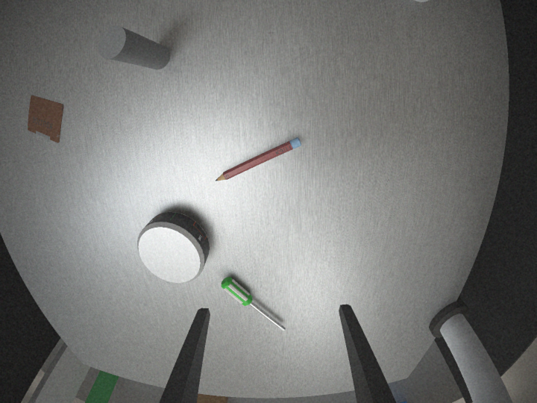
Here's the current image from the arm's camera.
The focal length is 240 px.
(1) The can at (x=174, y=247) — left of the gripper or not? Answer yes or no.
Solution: Yes
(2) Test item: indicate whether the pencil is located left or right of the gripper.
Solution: Left, I think.
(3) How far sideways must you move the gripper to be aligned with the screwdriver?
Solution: 3.3 cm to the left, approximately.
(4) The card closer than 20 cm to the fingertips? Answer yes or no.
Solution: No
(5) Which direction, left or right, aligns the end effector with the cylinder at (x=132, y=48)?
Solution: Pretty sure it's left.
